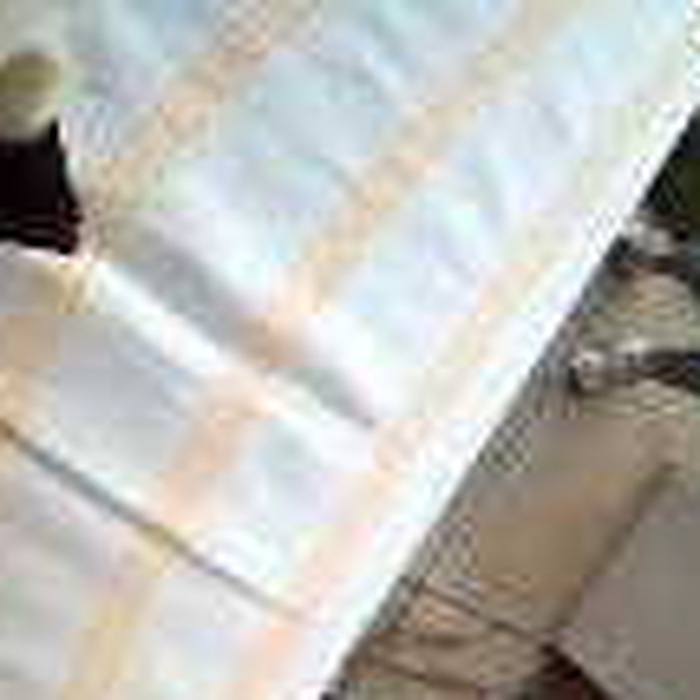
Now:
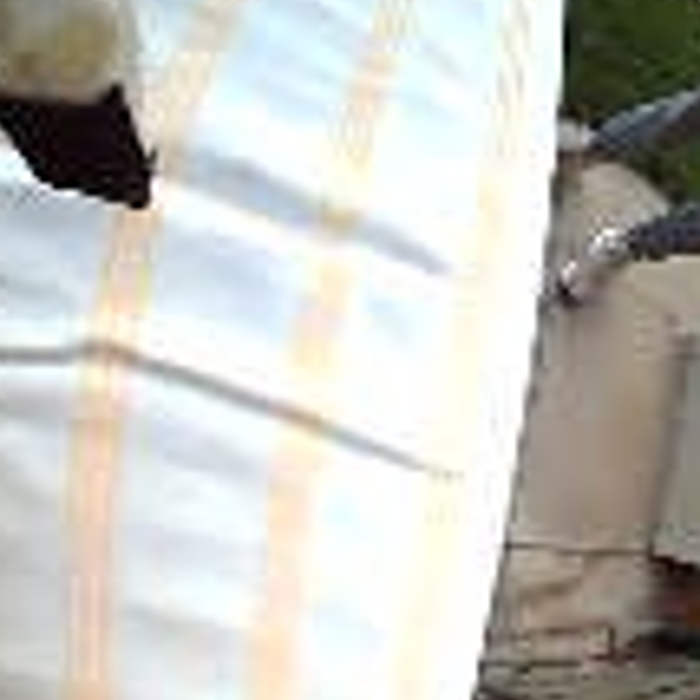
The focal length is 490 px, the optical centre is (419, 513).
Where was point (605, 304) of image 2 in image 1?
[608, 403]
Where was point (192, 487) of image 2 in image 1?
[37, 564]
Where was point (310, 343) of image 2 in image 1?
[191, 466]
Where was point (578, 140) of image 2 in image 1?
[657, 244]
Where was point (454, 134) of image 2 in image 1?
[451, 277]
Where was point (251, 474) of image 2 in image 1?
[95, 569]
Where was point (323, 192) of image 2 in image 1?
[266, 310]
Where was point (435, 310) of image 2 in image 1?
[340, 463]
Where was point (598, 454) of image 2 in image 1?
[537, 537]
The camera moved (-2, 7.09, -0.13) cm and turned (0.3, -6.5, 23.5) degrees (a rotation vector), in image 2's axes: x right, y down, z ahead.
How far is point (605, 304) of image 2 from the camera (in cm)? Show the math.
Match in image 1: (608, 403)
Lens distortion: too large to triangulate
Estimated depth ≈ 129.0 cm
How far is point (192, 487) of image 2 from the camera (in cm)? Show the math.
Match in image 1: (37, 564)
Lens distortion: too large to triangulate
Estimated depth ≈ 14.9 cm
